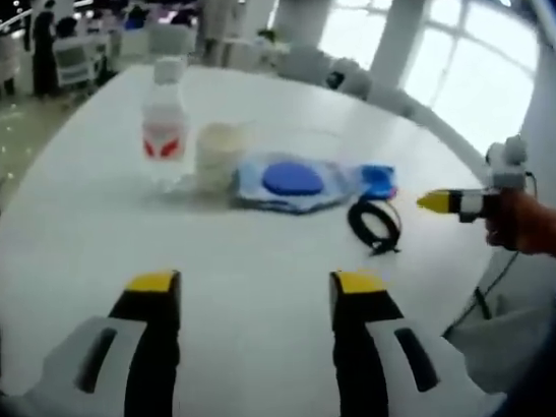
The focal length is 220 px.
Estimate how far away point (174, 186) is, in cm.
29.2
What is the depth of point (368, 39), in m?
2.486
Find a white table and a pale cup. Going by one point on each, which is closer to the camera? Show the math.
White table: pixel (71, 211), depth ≈ 21.0 cm
Pale cup: pixel (220, 152), depth ≈ 25.3 cm
Comparison: 21.0 < 25.3
Closer to the camera: white table
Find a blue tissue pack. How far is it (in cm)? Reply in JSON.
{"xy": [378, 180], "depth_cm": 40.5}
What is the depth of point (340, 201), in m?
0.356
